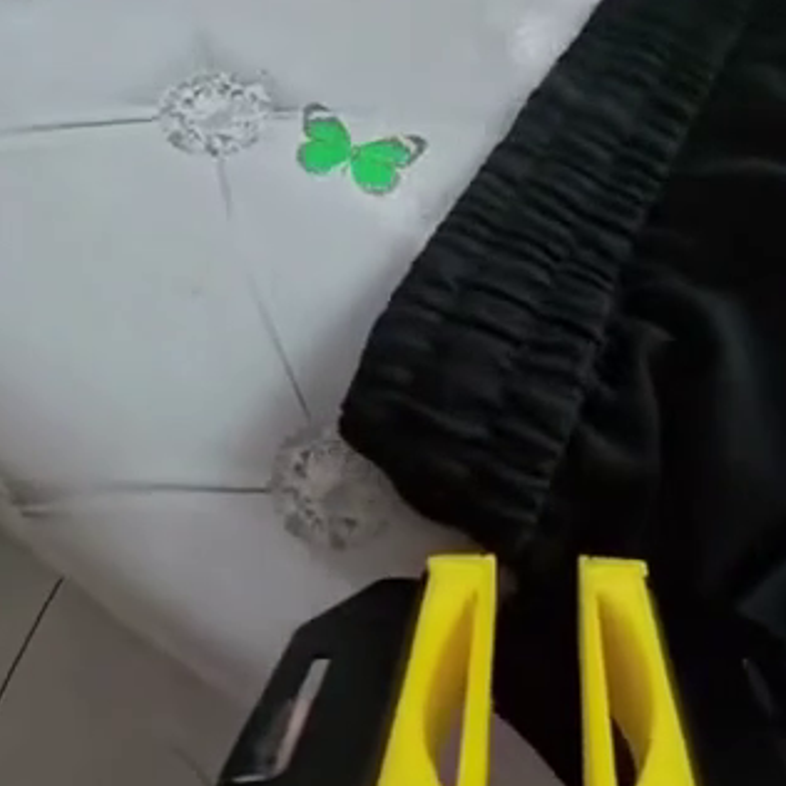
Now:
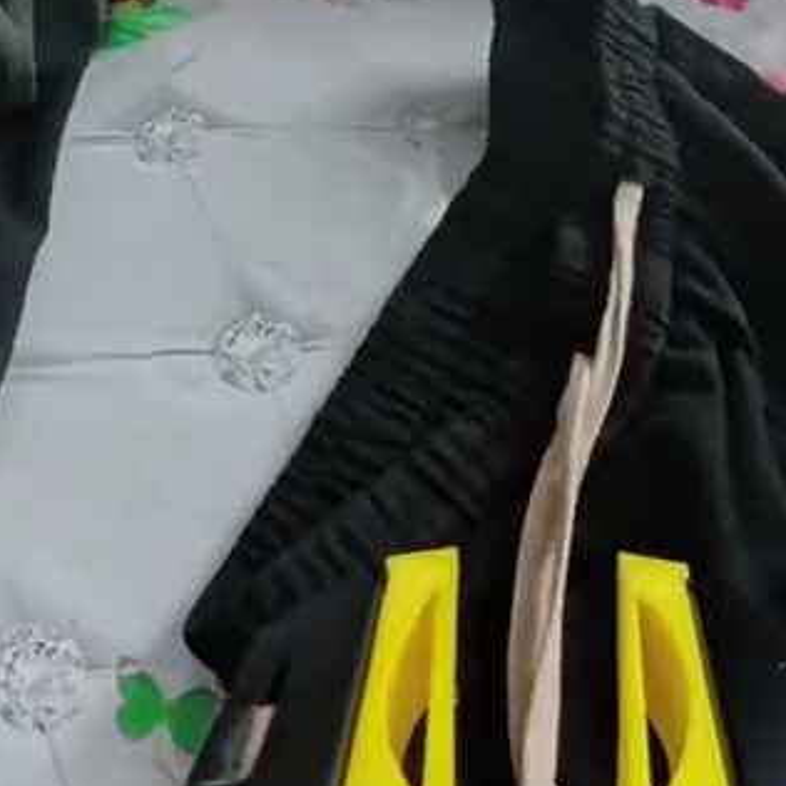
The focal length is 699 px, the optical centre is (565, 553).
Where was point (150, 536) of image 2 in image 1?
[356, 15]
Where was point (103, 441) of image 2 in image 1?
out of view
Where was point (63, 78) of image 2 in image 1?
out of view
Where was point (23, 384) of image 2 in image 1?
out of view
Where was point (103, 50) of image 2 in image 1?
out of view
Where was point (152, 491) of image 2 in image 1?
out of view
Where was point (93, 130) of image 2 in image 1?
out of view
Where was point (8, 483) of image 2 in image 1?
out of view
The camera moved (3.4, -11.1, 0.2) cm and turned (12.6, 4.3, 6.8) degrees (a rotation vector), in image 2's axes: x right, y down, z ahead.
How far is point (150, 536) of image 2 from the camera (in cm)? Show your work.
Match in image 1: (356, 15)
Lens distortion: too large to triangulate
Depth ≈ 19.8 cm
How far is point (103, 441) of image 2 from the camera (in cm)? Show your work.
Match in image 1: out of view, so can't triangulate
Depth ≈ 19.9 cm
